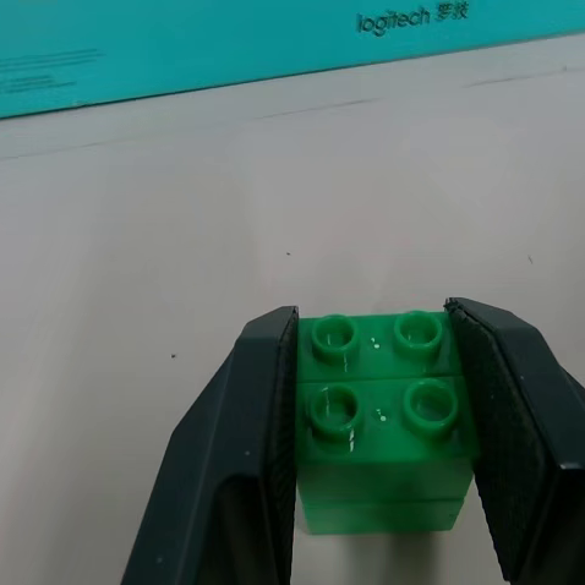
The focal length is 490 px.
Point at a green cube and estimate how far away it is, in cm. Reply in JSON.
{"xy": [384, 421], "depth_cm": 8.3}
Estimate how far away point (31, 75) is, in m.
0.198
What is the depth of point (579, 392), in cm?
6.5
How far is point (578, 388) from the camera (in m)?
0.066
